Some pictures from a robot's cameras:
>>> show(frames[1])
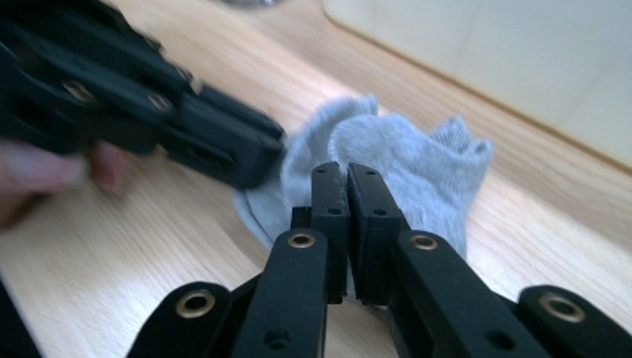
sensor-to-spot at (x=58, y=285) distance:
13.0 cm.
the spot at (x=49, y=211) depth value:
14.9 cm.
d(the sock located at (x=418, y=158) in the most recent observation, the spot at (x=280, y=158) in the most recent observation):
4.8 cm.
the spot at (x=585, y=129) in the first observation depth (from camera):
15.0 cm.
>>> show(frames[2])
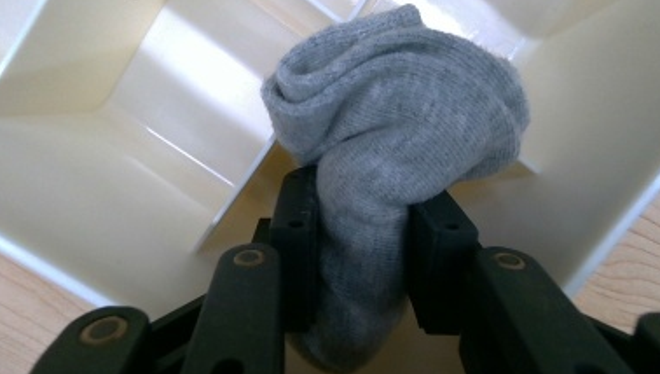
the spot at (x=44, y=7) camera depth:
8.2 cm.
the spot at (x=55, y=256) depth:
6.4 cm.
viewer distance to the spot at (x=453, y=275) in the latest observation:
7.3 cm.
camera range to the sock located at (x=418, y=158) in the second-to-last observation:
11.4 cm.
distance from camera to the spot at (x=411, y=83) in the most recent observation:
7.2 cm.
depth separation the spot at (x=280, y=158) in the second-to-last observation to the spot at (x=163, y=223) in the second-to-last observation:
3.2 cm.
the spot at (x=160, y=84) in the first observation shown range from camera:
12.6 cm.
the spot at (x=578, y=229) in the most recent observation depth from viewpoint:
7.3 cm.
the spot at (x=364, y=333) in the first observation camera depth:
11.8 cm.
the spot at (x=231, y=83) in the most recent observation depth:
13.1 cm.
